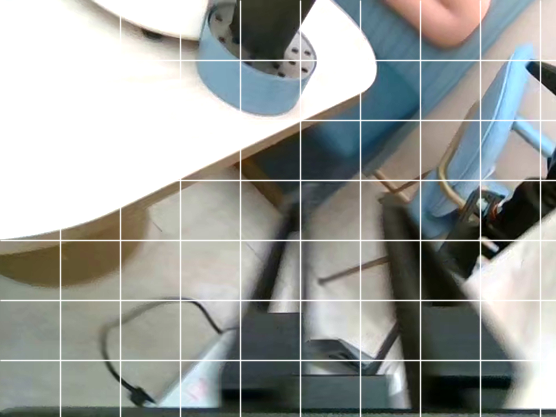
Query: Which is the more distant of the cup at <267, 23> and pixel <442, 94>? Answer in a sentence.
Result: For the cup at <267, 23> versus pixel <442, 94>, the deeper object is pixel <442, 94>.
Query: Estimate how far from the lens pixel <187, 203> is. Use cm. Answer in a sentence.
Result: The range from the camera to pixel <187, 203> is 122.6cm.
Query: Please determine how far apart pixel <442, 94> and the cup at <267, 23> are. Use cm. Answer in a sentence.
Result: Between pixel <442, 94> and the cup at <267, 23>, the distance is 120.3cm.
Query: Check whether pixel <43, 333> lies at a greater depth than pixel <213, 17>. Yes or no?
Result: Yes.
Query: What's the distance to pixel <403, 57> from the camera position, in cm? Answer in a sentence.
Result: In camera coordinates, pixel <403, 57> has a depth of 138.4cm.
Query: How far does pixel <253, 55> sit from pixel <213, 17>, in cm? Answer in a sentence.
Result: distance from pixel <213, 17> to pixel <253, 55> is roughly 5.6cm
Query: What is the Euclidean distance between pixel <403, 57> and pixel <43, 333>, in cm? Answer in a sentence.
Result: The real-world distance between pixel <403, 57> and pixel <43, 333> is approximately 140.2cm.
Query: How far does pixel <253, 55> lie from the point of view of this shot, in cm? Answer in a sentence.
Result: The distance from the camera to pixel <253, 55> comes out to 39.1cm.
